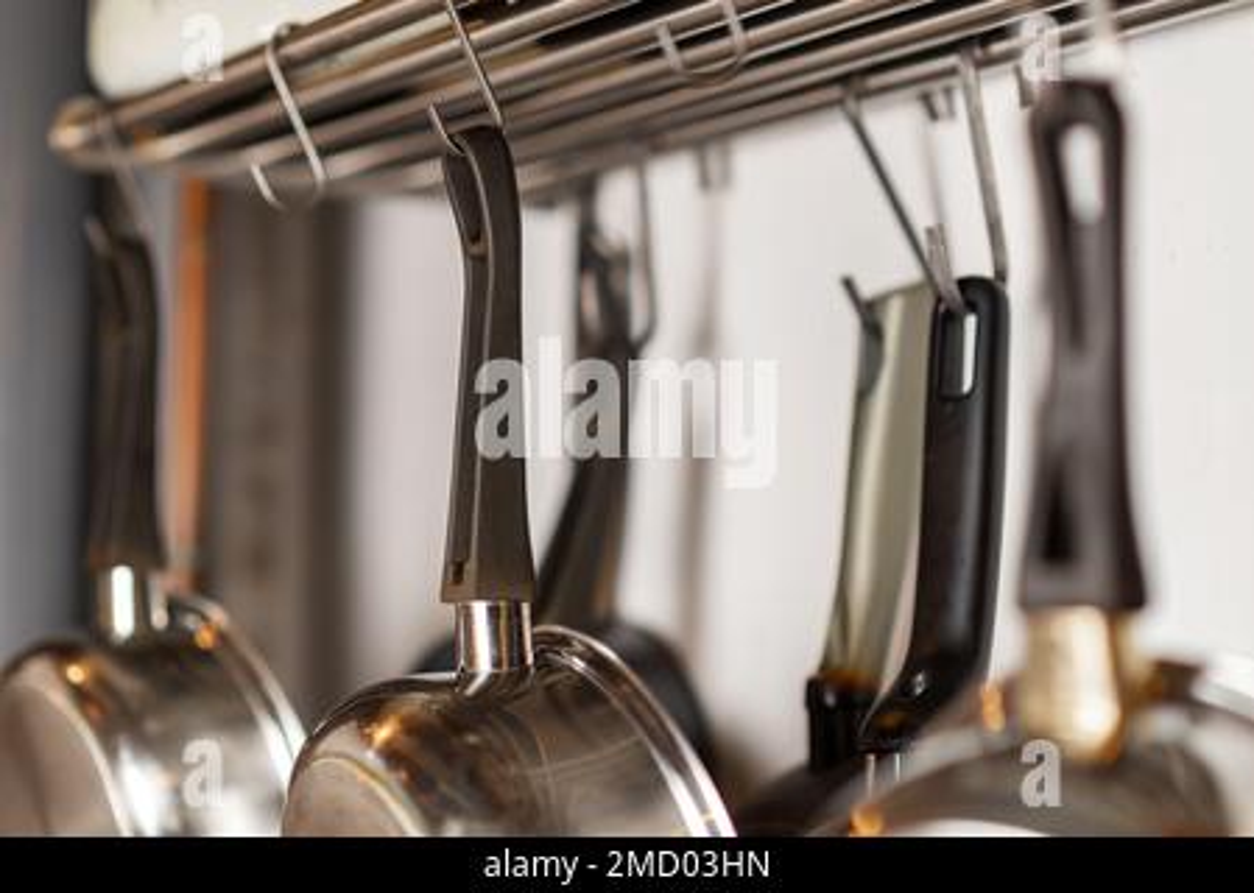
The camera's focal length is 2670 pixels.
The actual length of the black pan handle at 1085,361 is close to 14.1 cm.
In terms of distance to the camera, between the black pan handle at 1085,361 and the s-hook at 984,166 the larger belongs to the s-hook.
